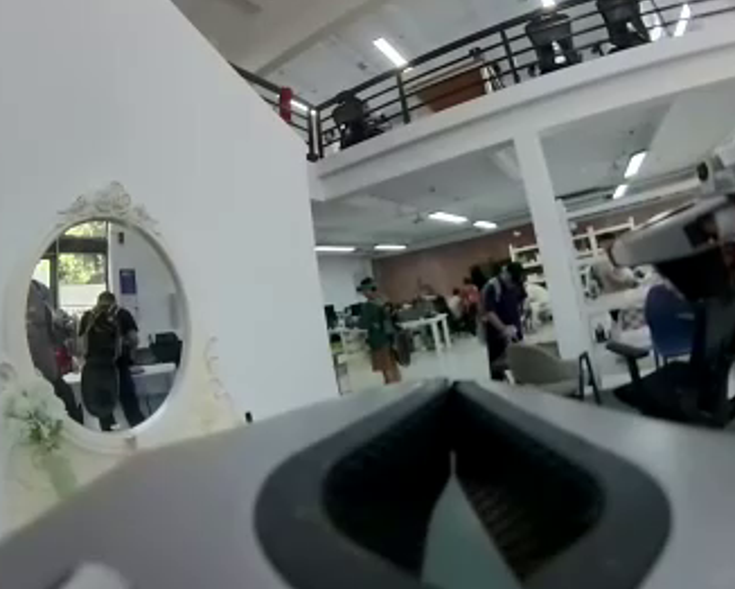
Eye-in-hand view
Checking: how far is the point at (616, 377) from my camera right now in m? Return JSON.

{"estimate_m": 2.95}

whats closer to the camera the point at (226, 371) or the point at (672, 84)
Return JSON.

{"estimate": "point at (226, 371)"}

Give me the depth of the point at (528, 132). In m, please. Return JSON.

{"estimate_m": 2.66}

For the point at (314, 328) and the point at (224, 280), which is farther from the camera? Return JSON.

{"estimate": "point at (314, 328)"}

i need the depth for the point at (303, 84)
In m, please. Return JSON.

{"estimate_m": 6.14}

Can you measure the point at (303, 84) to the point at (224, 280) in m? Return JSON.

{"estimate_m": 6.47}

